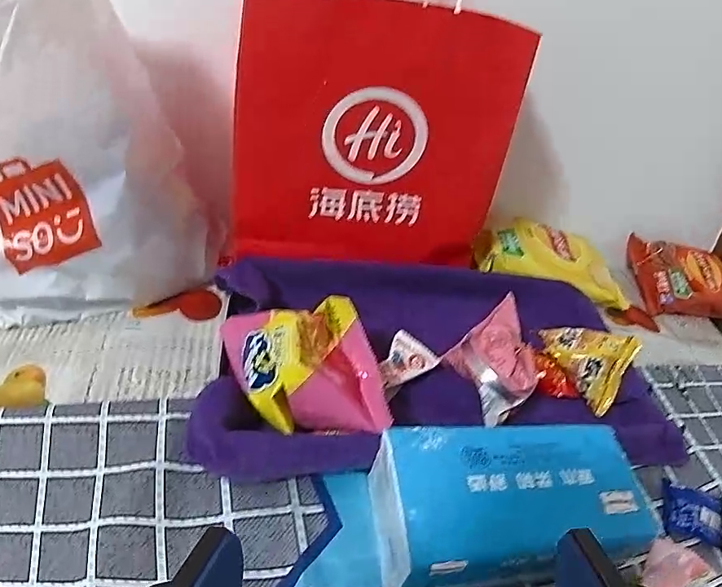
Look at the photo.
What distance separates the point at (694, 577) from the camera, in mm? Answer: Along the camera's viewing axis, the point at (694, 577) is 228 millimetres out.
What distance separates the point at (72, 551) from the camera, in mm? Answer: Along the camera's viewing axis, the point at (72, 551) is 229 millimetres out.
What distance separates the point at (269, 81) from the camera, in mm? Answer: Along the camera's viewing axis, the point at (269, 81) is 361 millimetres out.
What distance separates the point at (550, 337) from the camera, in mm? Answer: Along the camera's viewing axis, the point at (550, 337) is 390 millimetres out.
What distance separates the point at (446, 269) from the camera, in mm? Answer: Along the camera's viewing axis, the point at (446, 269) is 470 millimetres out.
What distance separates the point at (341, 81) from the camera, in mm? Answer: Along the camera's viewing axis, the point at (341, 81) is 369 millimetres out.
